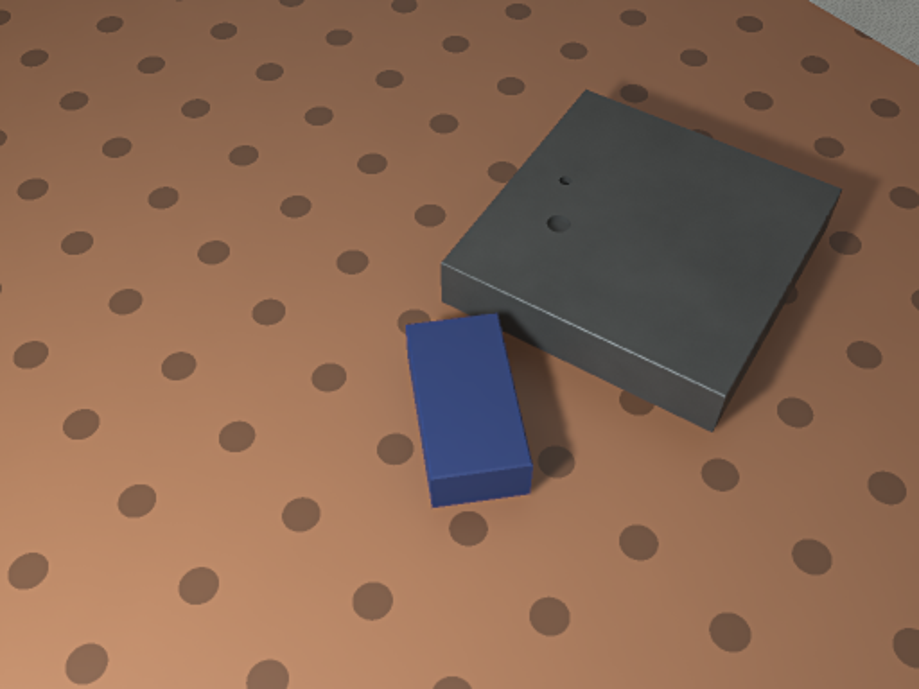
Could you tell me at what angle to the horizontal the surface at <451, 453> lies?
around 0°
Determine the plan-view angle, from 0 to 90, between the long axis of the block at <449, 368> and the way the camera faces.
around 9°
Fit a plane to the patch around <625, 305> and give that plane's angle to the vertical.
around 90°
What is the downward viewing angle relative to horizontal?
around 53°
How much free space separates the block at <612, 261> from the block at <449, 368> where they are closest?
around 0.01 m
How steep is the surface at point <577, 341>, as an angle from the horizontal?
around 90°
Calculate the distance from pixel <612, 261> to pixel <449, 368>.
around 0.11 m
